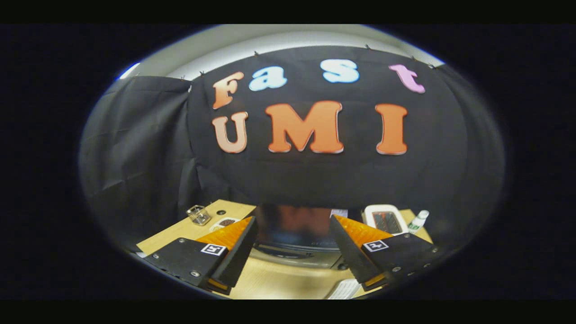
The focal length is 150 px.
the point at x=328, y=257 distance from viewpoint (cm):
30.4
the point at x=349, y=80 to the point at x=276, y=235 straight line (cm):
84.6
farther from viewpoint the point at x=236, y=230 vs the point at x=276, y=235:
point at x=276, y=235
